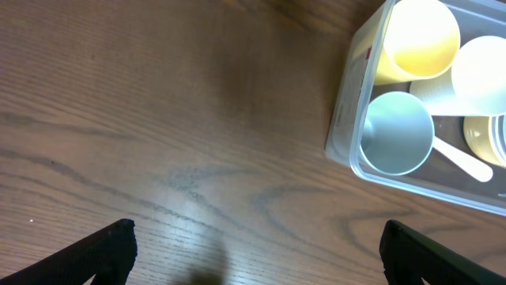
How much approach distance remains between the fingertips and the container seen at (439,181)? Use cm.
20.7 cm or so.
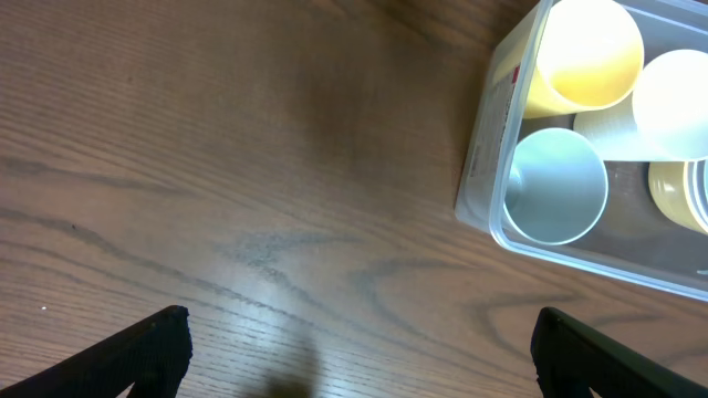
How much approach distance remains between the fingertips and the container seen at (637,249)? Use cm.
21.0 cm or so.
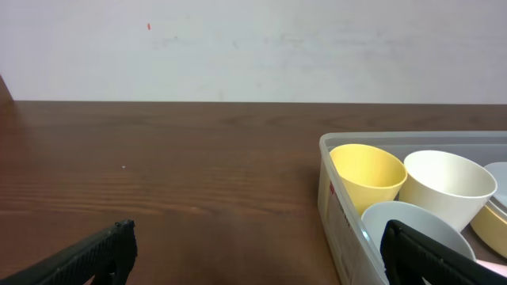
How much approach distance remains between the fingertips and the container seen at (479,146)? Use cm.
19.8 cm or so.
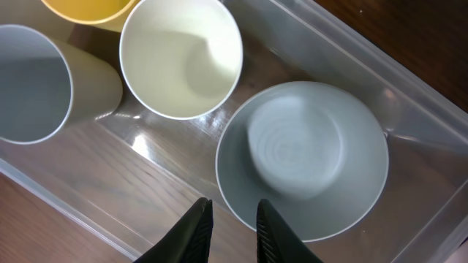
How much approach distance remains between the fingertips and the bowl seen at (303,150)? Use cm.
12.4 cm or so.
